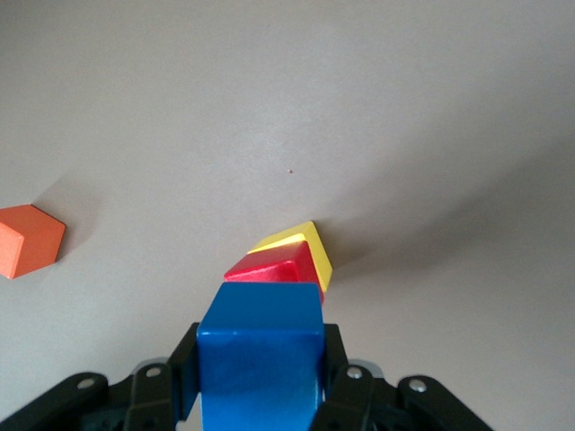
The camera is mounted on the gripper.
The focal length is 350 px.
Which sits in front relative to the camera, the blue block @ x=260, y=346 or point x=88, y=92? Tell me briefly.
Answer: The blue block @ x=260, y=346, it seems.
How far is point x=81, y=38 from the blue block @ x=260, y=346? Tell me briefly.
Answer: Looks like 34.0 cm.
Which of point x=533, y=155 and point x=81, y=38 is at the greater distance from the camera? Answer in a sentence.
Answer: The farther one is point x=81, y=38.
Find the depth of point x=477, y=248. Answer in a sentence.
Answer: I'd say 28.1 cm.
Give the depth of point x=455, y=128 relative to the camera. Tell me briefly.
Answer: Around 26.8 cm.
Distance between point x=407, y=344 and point x=232, y=375 please
Tell me briefly.
Answer: 22.5 cm
I need to know which is nearer the camera, point x=407, y=344 or point x=232, y=375. Answer in a sentence.
Answer: Pretty sure it's point x=232, y=375.
